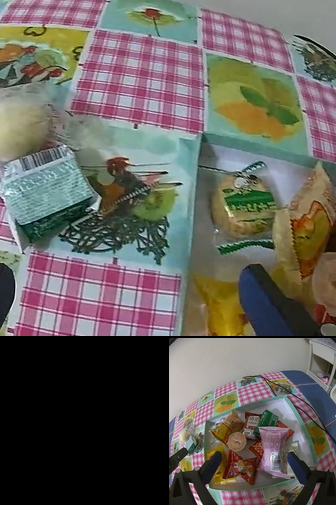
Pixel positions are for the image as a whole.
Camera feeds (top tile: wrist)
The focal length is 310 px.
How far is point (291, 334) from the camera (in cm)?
6.9
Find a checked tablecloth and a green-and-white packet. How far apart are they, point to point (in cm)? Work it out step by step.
Checked tablecloth: at (97, 335), depth ≈ 19.0 cm
Green-and-white packet: at (47, 196), depth ≈ 20.4 cm
Offset in the image plane ≈ 9.9 cm
Depth offset = 20.4 - 19.0 = 1.4 cm
Straight-line distance = sqrt(offset in the image plane^2 + depth offset^2) = sqrt(9.9^2 + 1.4^2) = 10.0 cm
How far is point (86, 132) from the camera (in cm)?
26.0
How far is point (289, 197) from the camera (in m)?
0.24
